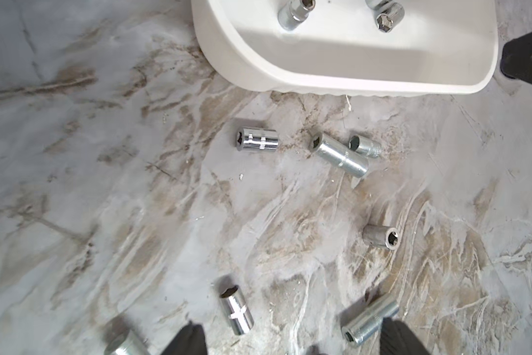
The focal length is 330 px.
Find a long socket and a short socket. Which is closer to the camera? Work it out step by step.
Long socket: pixel (364, 325), depth ≈ 24.6 cm
Short socket: pixel (237, 310), depth ≈ 20.1 cm
Compare the depths: 20.1 < 24.6
Closer: short socket
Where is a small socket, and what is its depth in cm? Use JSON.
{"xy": [390, 18], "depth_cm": 28.4}
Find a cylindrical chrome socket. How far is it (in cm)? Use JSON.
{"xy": [328, 149], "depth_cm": 24.2}
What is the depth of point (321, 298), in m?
0.247
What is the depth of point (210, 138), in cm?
21.3
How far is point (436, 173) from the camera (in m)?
0.322
